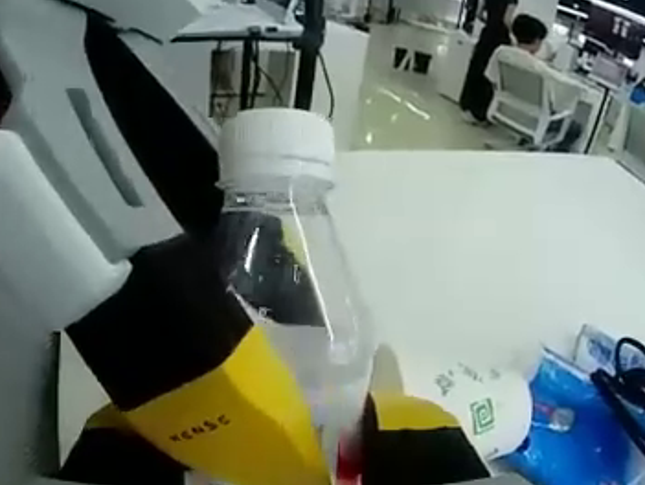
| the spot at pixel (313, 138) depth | 9.4cm |
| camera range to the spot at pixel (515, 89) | 228.6cm |
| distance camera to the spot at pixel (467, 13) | 463.1cm |
